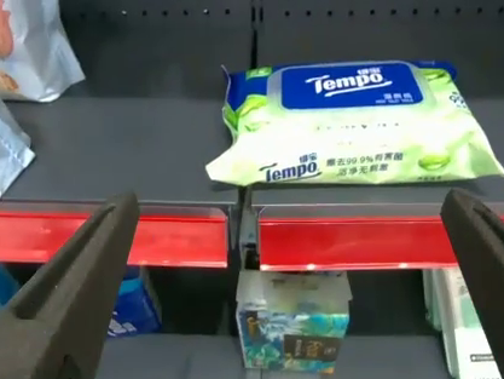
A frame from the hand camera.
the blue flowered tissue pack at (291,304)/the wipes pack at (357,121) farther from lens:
The blue flowered tissue pack
